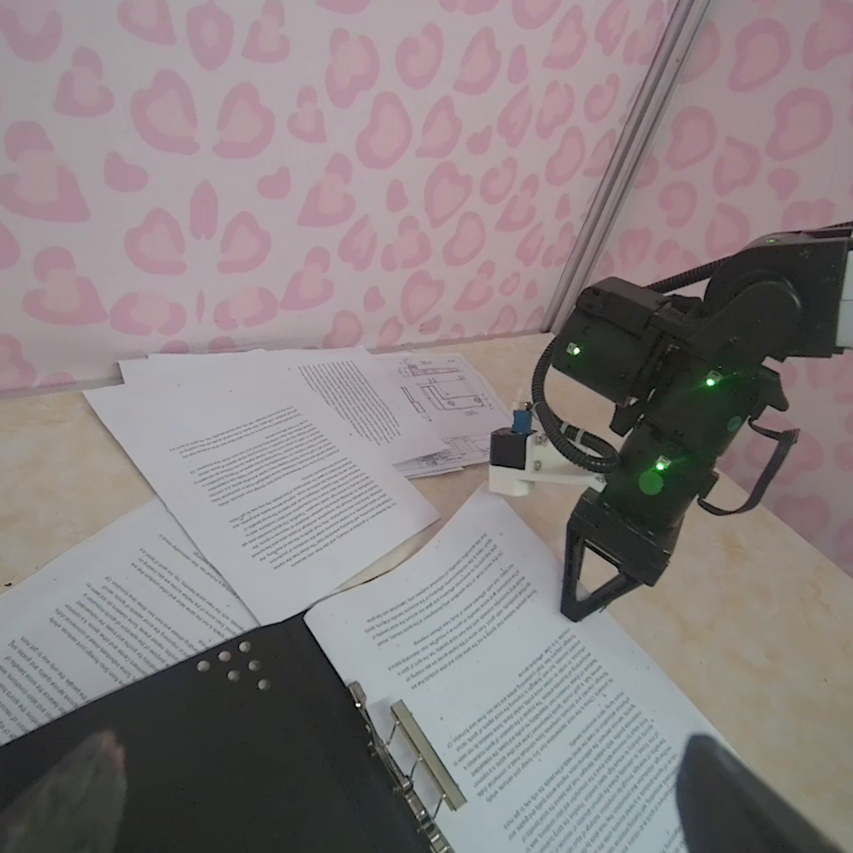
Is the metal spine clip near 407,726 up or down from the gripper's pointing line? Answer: down
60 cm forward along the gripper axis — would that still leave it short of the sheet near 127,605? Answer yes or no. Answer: no
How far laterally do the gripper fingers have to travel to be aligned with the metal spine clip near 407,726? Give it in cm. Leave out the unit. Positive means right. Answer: 1
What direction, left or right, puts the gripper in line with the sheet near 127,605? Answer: left
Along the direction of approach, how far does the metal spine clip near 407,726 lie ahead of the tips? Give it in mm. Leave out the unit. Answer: 191
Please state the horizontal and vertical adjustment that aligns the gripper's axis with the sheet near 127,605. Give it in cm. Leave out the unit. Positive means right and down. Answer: (-19, 20)
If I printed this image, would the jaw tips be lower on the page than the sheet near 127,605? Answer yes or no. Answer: yes
